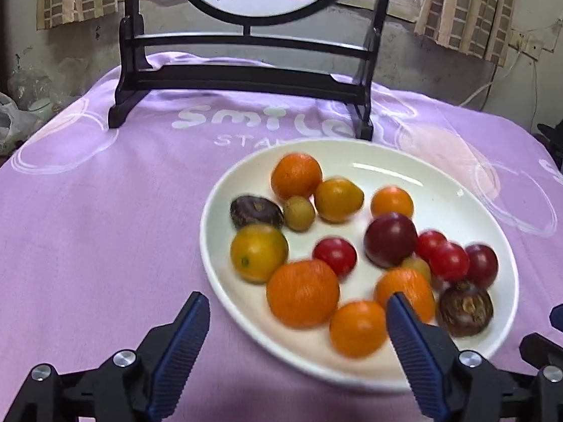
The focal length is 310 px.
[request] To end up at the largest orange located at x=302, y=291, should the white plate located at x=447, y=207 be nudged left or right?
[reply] left
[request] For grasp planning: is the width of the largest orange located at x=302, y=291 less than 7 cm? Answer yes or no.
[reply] Yes.
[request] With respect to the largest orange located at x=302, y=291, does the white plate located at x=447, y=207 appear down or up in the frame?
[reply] up
